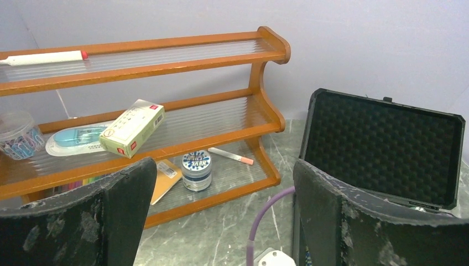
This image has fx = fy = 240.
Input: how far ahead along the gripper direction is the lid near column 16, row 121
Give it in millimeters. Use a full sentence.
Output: The forward offset of the lid near column 16, row 121 from the gripper's fingertips along the approach axis is 159 mm.
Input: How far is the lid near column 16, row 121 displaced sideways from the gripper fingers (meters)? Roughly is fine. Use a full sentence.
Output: Laterally, the lid near column 16, row 121 lies away from the gripper tips by 0.33 m to the left.
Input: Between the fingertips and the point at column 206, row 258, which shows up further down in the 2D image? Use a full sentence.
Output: The point at column 206, row 258 is further down in the 2D image.
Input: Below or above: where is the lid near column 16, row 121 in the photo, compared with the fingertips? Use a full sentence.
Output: The lid near column 16, row 121 appears above the fingertips in the photo.
